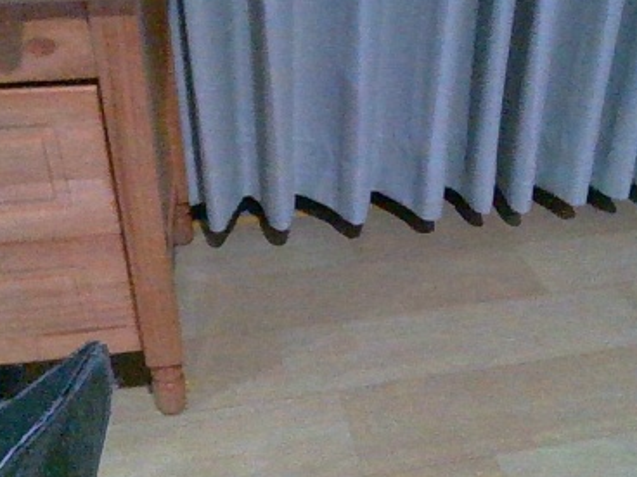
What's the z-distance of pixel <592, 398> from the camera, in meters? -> 0.871
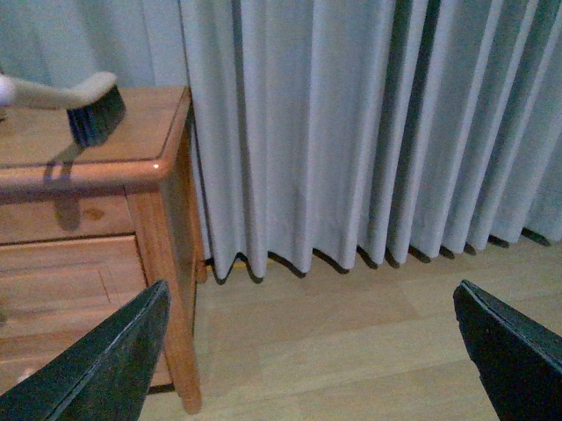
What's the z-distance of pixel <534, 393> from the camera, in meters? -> 0.073
